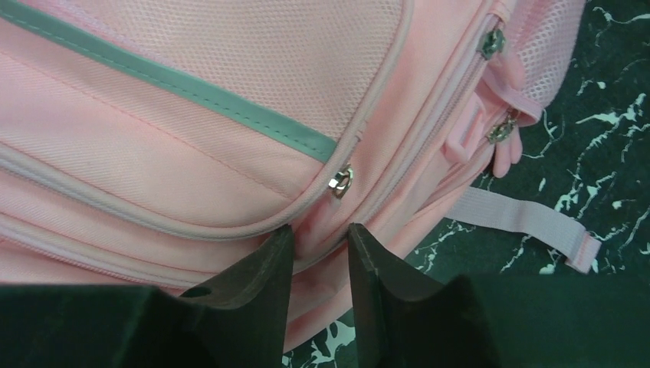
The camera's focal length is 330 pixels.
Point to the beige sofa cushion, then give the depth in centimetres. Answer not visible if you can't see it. not visible
